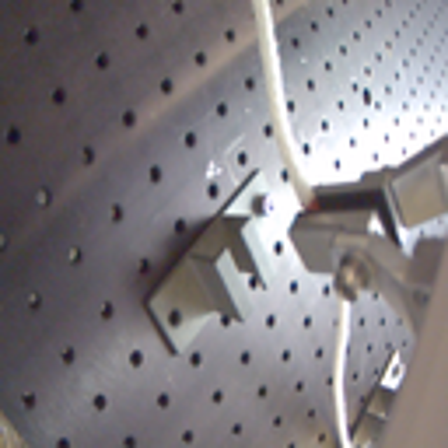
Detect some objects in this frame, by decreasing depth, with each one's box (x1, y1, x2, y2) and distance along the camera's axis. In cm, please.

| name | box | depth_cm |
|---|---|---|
| gray metal bracket | [354, 350, 406, 448] | 28.4 |
| gray metal bracket | [147, 172, 276, 354] | 18.1 |

